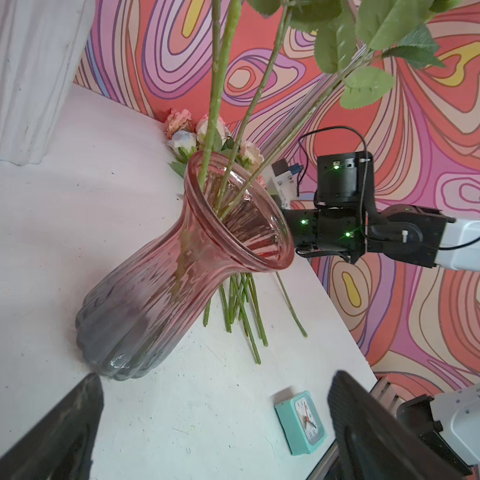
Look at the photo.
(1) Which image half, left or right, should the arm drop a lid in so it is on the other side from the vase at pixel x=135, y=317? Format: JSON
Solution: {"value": "right"}
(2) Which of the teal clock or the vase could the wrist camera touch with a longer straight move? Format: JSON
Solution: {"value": "the teal clock"}
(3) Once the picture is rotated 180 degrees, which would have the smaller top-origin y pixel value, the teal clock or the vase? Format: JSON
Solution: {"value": "the teal clock"}
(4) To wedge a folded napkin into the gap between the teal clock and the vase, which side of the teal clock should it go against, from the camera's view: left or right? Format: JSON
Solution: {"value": "left"}
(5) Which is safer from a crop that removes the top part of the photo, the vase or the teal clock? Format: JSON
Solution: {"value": "the teal clock"}
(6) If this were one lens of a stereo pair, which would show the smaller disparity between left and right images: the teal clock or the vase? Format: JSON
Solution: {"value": "the teal clock"}
